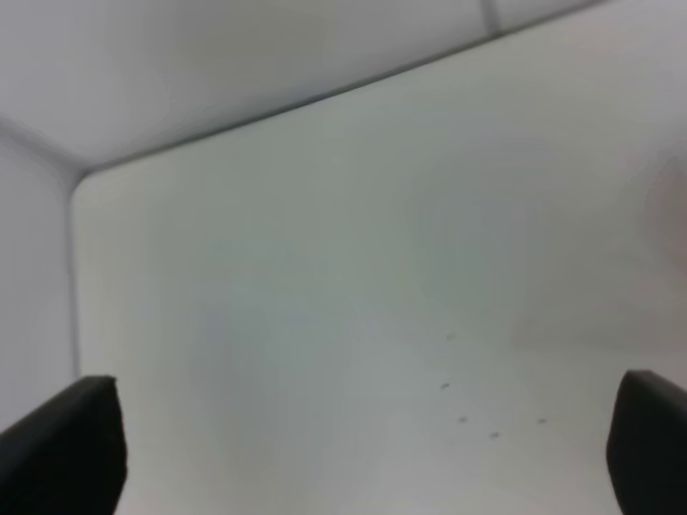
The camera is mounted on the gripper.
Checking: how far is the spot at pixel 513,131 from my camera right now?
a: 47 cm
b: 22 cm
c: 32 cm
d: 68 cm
a
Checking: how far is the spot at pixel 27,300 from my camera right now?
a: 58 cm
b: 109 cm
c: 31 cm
a
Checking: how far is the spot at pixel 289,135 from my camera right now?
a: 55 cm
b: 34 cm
a
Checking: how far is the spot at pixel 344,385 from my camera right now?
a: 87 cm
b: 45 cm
b
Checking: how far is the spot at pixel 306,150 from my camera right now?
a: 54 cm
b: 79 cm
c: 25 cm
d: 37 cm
a
